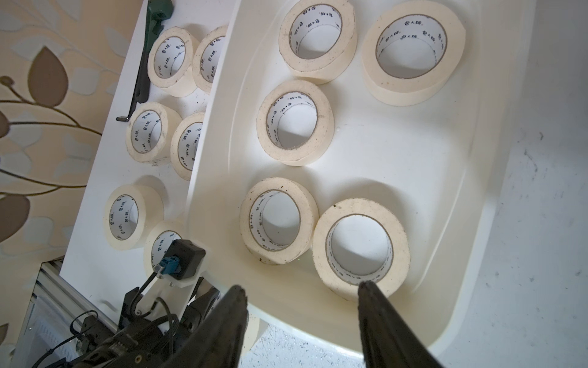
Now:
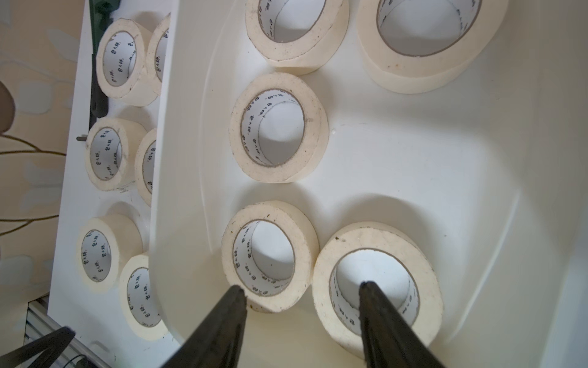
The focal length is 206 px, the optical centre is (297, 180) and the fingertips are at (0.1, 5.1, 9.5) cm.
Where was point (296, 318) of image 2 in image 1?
[296, 274]
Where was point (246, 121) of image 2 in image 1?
[270, 114]
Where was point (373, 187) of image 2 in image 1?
[365, 172]
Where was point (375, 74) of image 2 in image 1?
[372, 89]
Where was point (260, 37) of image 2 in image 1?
[289, 53]
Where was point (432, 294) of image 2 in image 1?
[403, 249]
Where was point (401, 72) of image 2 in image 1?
[390, 88]
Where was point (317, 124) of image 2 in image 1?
[326, 119]
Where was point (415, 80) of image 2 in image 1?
[400, 95]
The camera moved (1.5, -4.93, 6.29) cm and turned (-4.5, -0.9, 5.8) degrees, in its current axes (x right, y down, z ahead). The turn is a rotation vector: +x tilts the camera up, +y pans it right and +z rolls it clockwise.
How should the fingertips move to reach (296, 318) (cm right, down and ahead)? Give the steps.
Same point in image 1: (296, 274)
Lens distortion: small
Corrected for the turn = (296, 274) rotated by (4.5, 0.9, -5.8) degrees = (308, 255)
Disparity in y = 255 - 318 = -63 px
Pixels from centre = 255 - 180 = 75 px
Depth = (focal length * move down - pixels from centre * move ahead) / disparity = (206 * (-4.93) - 75 * 6.29) / (-63) = (-1015.58 - 471.75) / (-63) = -1487.33 / (-63) = 23.6 cm
Right of the camera ≈ 0.0 cm
Down from the camera ≈ 14.7 cm
From the fingertips = (right, down, depth) - fingertips = (0.0, 14.7, 23.6) - (0.1, 5.1, 9.5) = (-0.1, 9.6, 14.1) cm
Between the fingers? no
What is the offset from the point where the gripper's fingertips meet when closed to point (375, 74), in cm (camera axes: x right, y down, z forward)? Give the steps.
Same point in image 1: (372, 89)
Lens distortion: small
Corrected for the turn = (372, 89) rotated by (4.5, 0.9, -5.8) degrees = (368, 61)
Disparity in y = 61 - 74 = -13 px
Pixels from centre = 61 - 180 = -119 px
Depth = (focal length * move down - pixels from centre * move ahead) / disparity = (206 * (-4.93) - (-119) * 6.29) / (-13) = (-1015.58 - (-748.51)) / (-13) = -267.07 / (-13) = 20.5 cm
Right of the camera ≈ 7.7 cm
Down from the camera ≈ -9.8 cm
From the fingertips = (right, down, depth) - fingertips = (7.7, -9.8, 20.5) - (0.1, 5.1, 9.5) = (7.6, -14.9, 11.0) cm
Between the fingers? no
